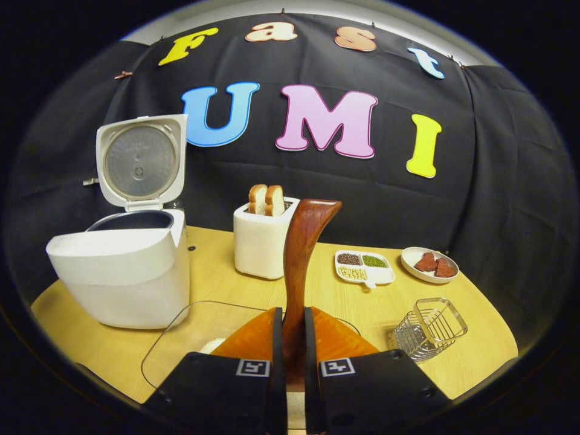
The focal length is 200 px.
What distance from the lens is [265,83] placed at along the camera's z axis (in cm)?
55.5

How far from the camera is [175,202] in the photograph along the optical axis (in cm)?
53.1

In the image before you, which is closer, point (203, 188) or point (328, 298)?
point (328, 298)

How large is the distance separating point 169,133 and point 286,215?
34.3 centimetres

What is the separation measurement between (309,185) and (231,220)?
338mm

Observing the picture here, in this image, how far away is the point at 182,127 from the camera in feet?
1.09

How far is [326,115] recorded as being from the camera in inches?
23.38

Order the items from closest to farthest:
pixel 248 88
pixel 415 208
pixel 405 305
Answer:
pixel 405 305
pixel 248 88
pixel 415 208

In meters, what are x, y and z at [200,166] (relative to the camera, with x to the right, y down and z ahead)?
(-0.347, -0.225, 0.667)

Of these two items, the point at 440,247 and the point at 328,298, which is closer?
the point at 328,298

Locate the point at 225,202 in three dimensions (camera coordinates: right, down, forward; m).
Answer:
(-0.251, -0.068, 0.717)

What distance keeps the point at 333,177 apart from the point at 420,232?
0.49 meters

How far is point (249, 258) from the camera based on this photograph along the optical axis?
412mm

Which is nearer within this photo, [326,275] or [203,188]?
[326,275]

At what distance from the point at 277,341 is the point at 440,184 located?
0.91 m

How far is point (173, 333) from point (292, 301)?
283 millimetres

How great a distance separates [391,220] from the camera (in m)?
0.71

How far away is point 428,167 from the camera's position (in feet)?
2.07

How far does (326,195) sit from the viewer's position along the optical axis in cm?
69.3

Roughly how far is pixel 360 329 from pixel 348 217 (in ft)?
1.65

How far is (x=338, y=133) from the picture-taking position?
0.62 m

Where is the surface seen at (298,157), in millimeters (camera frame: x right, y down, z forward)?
(31, -241, 653)

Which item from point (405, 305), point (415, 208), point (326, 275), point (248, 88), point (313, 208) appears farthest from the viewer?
point (415, 208)
